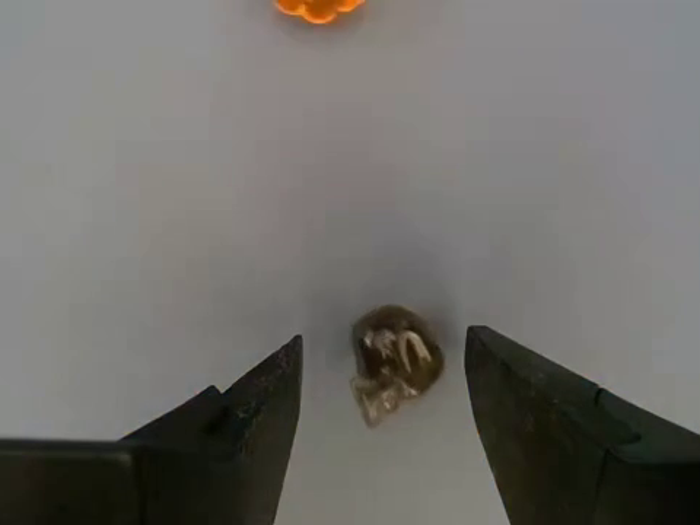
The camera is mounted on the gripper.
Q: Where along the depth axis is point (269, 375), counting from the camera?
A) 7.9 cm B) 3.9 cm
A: A
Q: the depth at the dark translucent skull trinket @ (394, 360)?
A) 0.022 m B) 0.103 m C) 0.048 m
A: B
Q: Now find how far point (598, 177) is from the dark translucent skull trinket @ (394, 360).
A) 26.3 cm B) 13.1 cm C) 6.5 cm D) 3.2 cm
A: C
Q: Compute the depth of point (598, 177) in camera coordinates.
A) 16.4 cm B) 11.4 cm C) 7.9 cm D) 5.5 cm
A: B
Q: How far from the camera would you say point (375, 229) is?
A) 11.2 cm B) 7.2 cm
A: A
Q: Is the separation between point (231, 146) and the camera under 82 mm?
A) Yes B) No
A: B
